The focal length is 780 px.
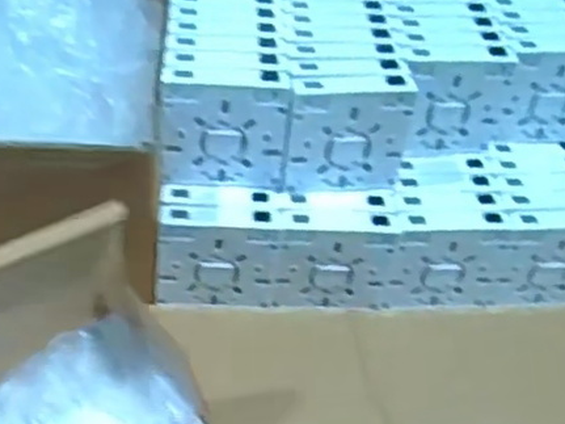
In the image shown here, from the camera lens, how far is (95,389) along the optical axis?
16.33 inches

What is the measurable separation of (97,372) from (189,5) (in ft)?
0.978

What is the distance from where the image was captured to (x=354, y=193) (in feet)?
1.936

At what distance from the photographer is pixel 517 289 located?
63.0 cm

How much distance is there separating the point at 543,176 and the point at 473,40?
0.400 ft

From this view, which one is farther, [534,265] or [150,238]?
[534,265]

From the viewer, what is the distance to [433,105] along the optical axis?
1.990ft

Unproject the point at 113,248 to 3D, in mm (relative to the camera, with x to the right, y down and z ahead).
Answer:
(-91, 20, 419)

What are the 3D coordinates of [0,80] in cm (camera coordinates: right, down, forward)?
(-19.9, -9.3, 54.6)

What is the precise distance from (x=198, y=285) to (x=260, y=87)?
6.37 inches

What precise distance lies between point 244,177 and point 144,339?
180 millimetres

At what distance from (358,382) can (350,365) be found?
17 millimetres

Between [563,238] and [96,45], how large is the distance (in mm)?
392

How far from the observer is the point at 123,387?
1.362ft

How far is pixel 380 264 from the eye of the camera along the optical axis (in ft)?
1.940

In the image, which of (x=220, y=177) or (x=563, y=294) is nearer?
(x=220, y=177)

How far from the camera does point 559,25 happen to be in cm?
63.3

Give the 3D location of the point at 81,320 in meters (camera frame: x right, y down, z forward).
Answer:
(-0.113, 0.062, 0.438)

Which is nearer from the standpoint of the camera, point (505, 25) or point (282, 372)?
point (282, 372)

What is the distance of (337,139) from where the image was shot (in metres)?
0.557

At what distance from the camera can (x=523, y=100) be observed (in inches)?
24.97
